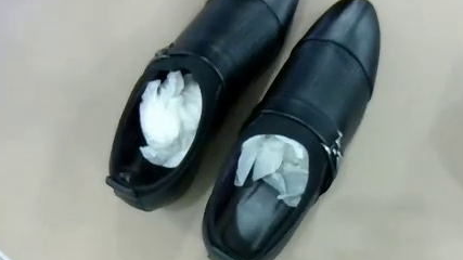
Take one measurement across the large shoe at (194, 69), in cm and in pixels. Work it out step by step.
Actual size ≈ 7.3 cm
Opposite edges: (163, 48), (237, 98)
Size in pixels = √((237 - 163)² + (98 - 48)²) = 89 px
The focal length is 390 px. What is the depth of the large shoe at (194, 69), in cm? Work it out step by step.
Distance = focal length · actual size / size in pixels = 390 · 7.3 / 89 = 32.0 cm
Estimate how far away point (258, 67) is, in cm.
33.3
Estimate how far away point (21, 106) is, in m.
0.371
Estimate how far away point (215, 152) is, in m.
0.371
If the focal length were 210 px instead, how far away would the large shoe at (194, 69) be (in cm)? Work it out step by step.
Distance = focal length · actual size / size in pixels = 210 · 7.3 / 89 = 17.2 cm
